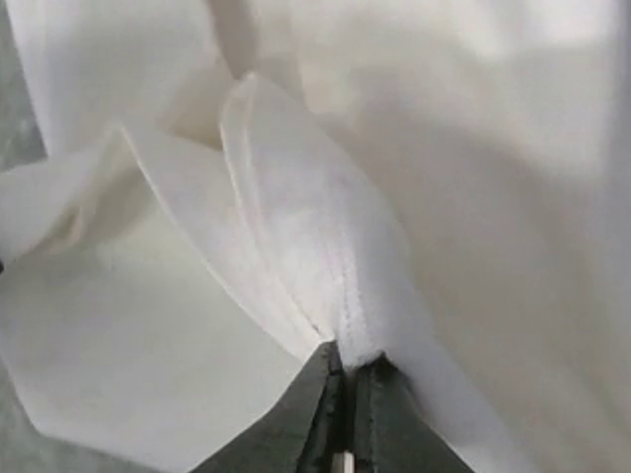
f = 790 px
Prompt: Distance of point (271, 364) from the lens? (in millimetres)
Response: 266 mm.

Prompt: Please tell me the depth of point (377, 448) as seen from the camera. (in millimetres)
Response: Roughly 93 mm from the viewpoint.

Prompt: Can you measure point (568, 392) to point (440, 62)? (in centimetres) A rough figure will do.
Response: The distance is about 10 cm.

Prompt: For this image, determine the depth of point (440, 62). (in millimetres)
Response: I'd estimate 222 mm.

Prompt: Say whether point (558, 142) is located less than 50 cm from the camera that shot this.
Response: yes

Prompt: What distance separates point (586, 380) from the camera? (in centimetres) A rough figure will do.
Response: 22 cm, roughly.

